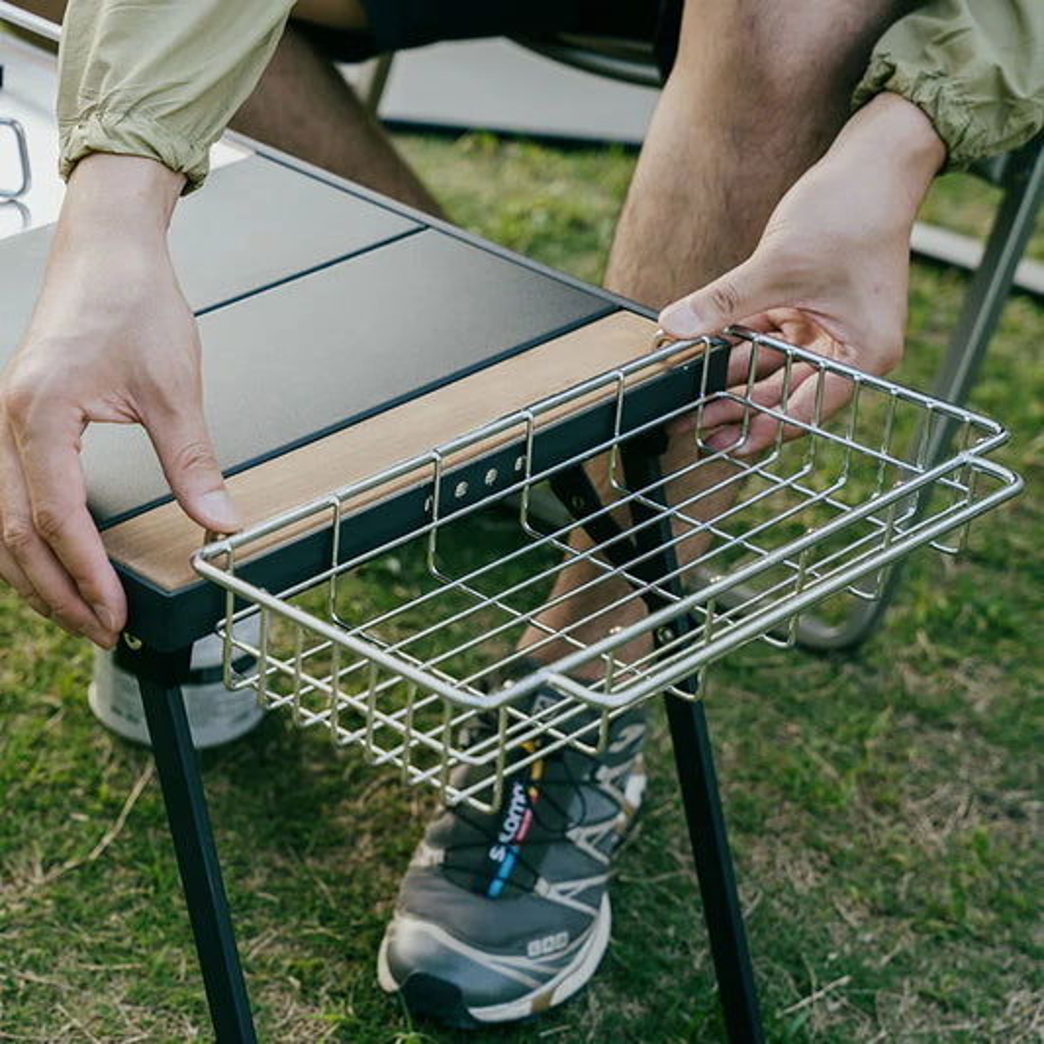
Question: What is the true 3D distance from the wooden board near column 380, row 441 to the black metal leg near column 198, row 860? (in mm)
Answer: 219 mm

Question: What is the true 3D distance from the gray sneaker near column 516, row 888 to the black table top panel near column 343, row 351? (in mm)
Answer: 384 mm

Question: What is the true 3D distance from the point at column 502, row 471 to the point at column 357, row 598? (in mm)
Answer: 628 mm

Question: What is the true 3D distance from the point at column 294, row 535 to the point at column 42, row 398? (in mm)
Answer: 127 mm

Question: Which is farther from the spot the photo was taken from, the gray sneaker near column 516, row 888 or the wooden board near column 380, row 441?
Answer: the gray sneaker

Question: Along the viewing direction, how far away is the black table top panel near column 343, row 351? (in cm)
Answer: 123 cm

